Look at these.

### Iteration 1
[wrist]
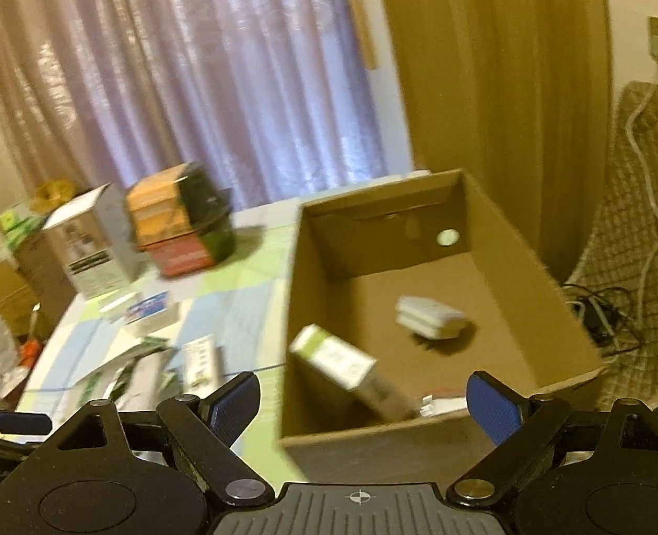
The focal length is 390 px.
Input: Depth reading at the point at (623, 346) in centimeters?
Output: 63 centimeters.
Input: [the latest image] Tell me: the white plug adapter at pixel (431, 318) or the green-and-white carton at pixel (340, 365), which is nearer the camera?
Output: The green-and-white carton.

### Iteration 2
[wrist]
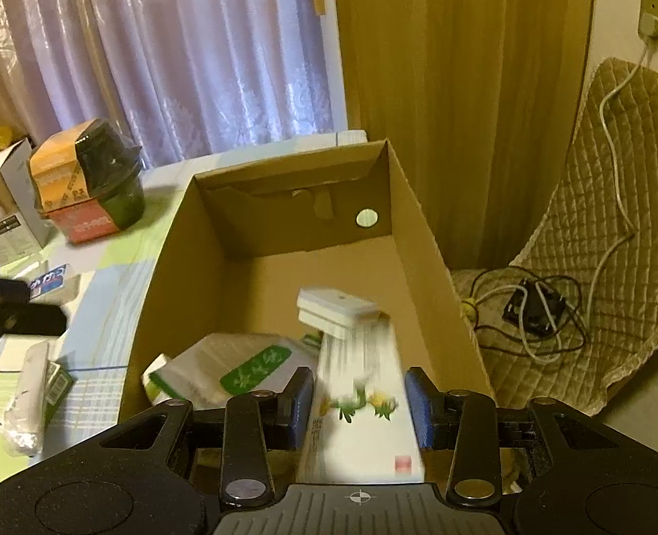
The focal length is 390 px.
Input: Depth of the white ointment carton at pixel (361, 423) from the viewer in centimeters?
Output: 12 centimeters.
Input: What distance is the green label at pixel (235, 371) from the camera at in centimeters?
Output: 24 centimeters.
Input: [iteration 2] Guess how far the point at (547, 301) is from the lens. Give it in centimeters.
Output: 71 centimeters.

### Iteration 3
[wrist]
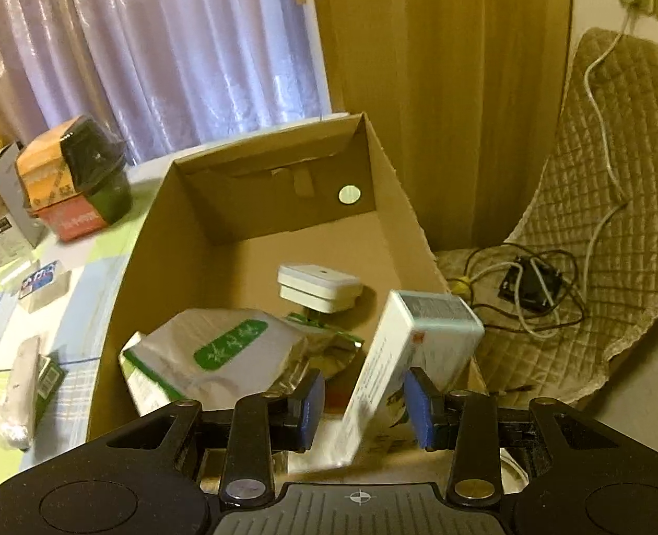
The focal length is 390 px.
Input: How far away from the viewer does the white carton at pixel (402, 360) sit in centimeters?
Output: 13 centimeters.
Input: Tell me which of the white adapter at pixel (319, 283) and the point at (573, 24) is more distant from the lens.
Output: The point at (573, 24).
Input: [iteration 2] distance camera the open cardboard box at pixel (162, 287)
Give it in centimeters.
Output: 29 centimeters.

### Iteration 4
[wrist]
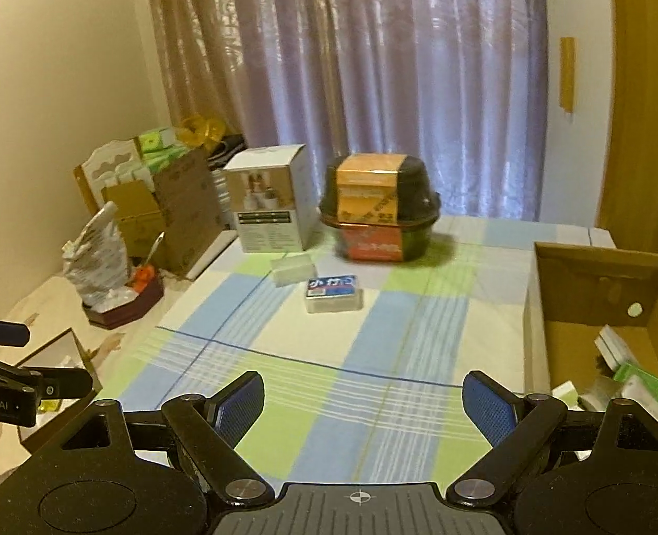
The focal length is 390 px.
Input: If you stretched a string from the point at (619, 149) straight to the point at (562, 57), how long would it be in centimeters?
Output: 45 centimeters.
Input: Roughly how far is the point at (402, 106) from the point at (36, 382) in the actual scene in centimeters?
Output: 160 centimeters.
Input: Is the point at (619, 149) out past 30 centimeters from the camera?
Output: Yes.
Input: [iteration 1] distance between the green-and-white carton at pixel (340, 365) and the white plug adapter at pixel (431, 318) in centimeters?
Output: 14 centimeters.
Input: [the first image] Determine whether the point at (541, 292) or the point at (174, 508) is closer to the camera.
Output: The point at (174, 508).

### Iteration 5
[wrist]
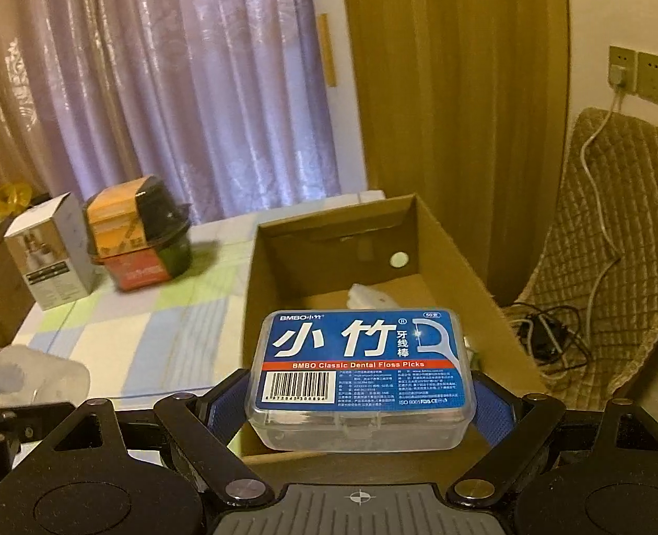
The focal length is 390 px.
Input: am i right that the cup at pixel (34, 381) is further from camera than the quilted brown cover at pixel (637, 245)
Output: No.
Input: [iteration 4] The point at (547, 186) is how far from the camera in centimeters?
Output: 130 centimeters.

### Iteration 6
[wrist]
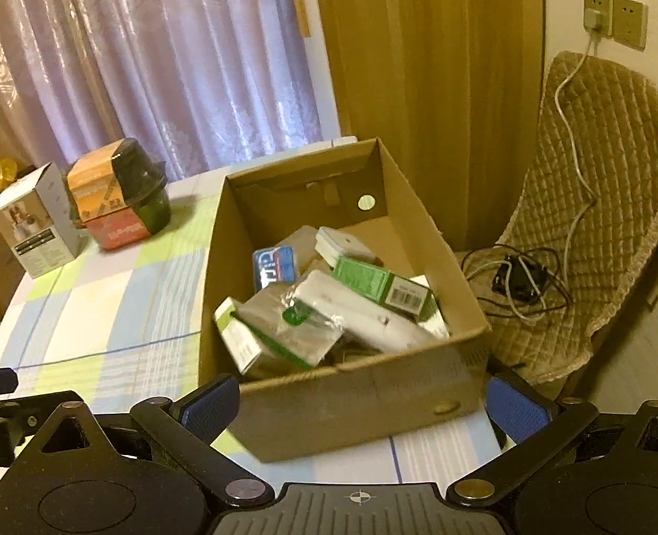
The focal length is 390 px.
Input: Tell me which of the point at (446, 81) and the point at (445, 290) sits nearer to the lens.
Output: The point at (445, 290).
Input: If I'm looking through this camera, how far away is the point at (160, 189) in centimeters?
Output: 63 centimeters.
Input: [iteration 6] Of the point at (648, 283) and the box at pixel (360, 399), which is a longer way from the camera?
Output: The point at (648, 283).
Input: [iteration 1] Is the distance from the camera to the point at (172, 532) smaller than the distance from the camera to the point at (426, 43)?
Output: Yes.
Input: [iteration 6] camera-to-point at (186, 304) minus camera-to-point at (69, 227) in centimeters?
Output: -16 centimeters.
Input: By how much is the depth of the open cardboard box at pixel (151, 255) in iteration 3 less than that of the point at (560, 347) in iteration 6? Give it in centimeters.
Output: 39 centimeters.
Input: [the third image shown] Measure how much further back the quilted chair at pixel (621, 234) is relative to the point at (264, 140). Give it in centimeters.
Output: 11 centimeters.
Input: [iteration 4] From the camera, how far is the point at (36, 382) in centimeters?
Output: 16 centimeters.
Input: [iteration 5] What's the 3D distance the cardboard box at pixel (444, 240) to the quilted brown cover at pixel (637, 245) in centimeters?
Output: 43 centimeters.
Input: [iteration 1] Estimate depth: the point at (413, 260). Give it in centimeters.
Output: 53 centimeters.
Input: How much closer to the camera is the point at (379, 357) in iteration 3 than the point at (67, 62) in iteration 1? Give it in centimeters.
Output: 114 centimeters.
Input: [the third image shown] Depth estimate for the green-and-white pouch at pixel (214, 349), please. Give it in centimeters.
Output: 23 centimeters.
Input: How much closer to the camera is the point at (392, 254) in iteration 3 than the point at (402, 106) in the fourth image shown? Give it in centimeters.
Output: 111 centimeters.
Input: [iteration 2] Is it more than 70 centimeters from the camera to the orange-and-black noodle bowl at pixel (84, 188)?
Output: No.
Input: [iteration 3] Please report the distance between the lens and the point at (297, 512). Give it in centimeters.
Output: 5 centimeters.
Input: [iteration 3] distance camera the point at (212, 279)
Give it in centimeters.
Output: 43 centimeters.
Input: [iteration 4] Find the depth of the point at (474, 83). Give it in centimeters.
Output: 134 centimeters.
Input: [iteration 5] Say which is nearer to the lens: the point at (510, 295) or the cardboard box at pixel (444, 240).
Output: The cardboard box at pixel (444, 240).
